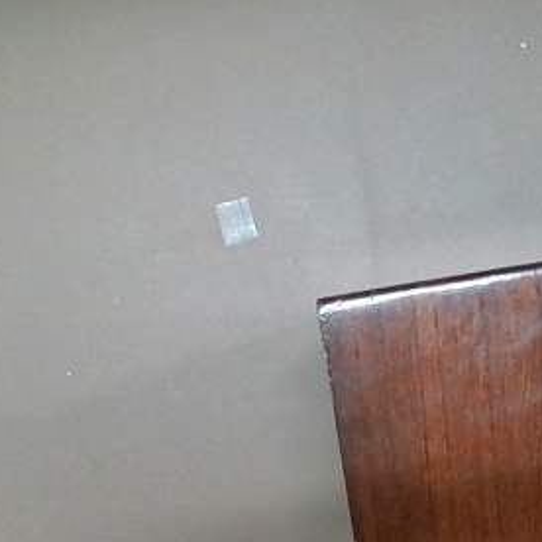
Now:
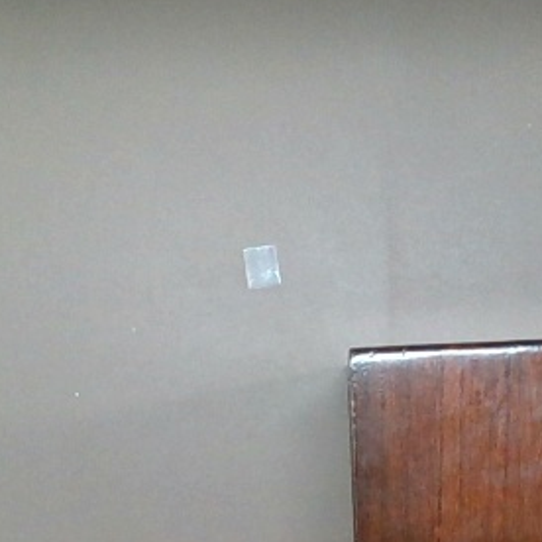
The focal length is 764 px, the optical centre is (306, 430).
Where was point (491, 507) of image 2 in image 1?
[480, 446]
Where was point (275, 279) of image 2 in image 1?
[252, 233]
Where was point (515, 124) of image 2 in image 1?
[483, 37]
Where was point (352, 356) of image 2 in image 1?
[320, 307]
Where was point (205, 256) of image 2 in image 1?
[177, 217]
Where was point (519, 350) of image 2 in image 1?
[492, 280]
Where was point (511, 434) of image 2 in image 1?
[493, 369]
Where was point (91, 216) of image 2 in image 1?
[58, 191]
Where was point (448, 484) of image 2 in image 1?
[433, 427]
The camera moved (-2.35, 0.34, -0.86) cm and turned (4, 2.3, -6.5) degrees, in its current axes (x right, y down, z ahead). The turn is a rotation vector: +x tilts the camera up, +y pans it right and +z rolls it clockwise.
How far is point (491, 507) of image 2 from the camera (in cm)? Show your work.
In image 1: (480, 446)
Lens distortion: small
Without the rotation = (480, 446) rotated by (-4, -2.3, 6.5) degrees = (443, 517)
Disparity in x = 443 - 491 = -48 px
Pixels from centre = 443 - 306 = 137 px
Depth = (focal length × move right - pixels from centre × move ahead) / disparity = (764 × (-2.35) - 137 × (-0.86)) / (-48) = (-1795.4 - (-117.82)) / (-48) = -1677.58 / (-48) = 34.9 cm
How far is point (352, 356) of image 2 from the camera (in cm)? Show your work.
In image 1: (320, 307)
Lens distortion: small
Without the rotation = (320, 307) rotated by (-4, -2.3, 6.5) degrees = (300, 362)
Disparity in x = 300 - 352 = -52 px
Pixels from centre = 300 - 306 = -6 px
Depth = (focal length × move right - pixels from centre × move ahead) / disparity = (764 × (-2.35) - (-6) × (-0.86)) / (-52) = (-1795.4 - 5.16) / (-52) = -1800.56 / (-52) = 34.6 cm
